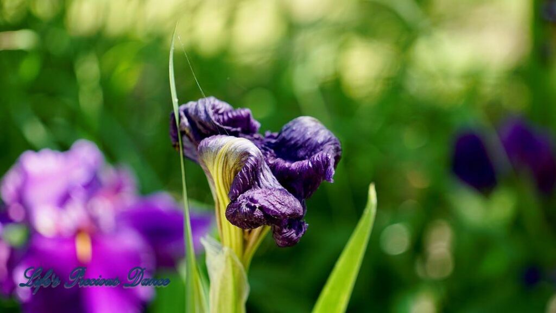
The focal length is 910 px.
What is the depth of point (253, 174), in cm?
40.9
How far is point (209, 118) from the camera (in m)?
0.434
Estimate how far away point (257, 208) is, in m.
0.397
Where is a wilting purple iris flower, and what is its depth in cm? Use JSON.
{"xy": [260, 163], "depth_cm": 41.3}
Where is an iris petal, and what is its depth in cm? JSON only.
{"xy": [245, 183], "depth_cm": 40.9}
